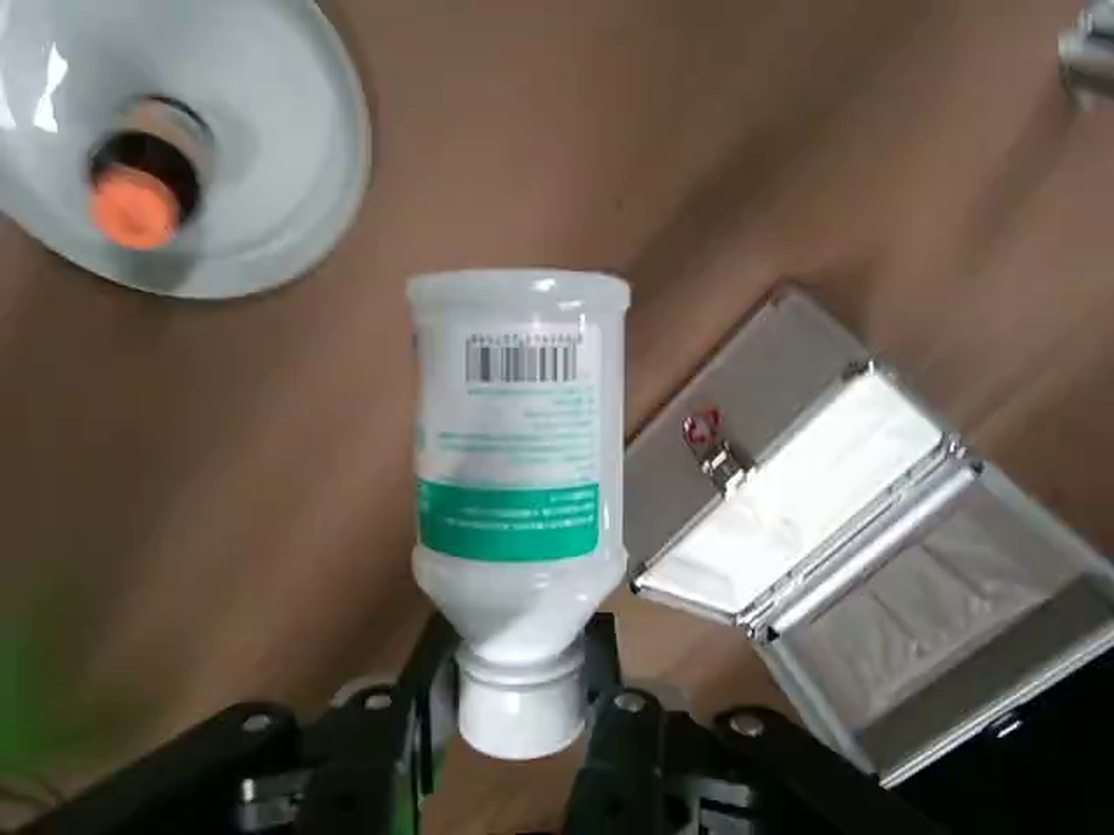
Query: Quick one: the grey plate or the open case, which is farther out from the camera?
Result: Farther: the open case
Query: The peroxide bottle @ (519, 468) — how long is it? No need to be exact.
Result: 4 in end to end.
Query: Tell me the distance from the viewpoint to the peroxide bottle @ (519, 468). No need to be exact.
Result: Looks like 5 in.
